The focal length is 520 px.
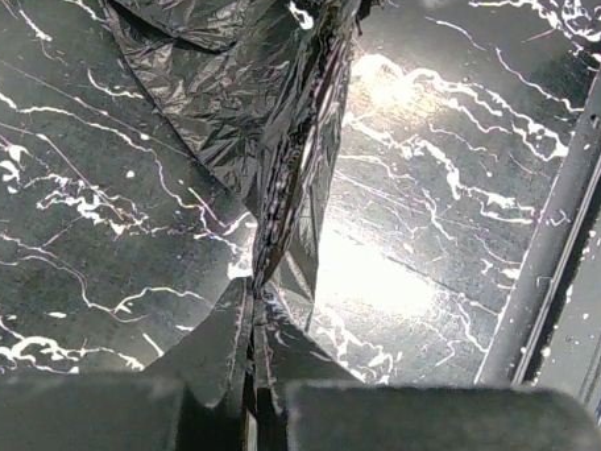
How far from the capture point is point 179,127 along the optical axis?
0.341m

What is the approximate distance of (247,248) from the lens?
0.352m

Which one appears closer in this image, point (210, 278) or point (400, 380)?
point (210, 278)

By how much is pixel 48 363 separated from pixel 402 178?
0.899 ft

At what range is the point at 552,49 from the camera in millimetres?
419

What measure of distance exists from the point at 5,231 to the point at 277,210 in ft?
0.851

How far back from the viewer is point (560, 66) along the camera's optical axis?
42.0cm

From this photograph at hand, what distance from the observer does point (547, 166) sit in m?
0.413

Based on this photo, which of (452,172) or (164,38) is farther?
(452,172)

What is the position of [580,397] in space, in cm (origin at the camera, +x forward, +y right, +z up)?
(41.0, 21.5, -13.2)

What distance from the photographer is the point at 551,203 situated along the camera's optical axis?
414 mm

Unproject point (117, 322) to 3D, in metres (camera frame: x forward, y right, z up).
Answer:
(0.329, -0.120, -0.064)

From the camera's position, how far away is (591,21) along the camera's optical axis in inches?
16.89

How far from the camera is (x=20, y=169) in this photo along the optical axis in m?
0.318

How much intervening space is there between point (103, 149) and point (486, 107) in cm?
28.4

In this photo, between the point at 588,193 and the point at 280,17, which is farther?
the point at 588,193
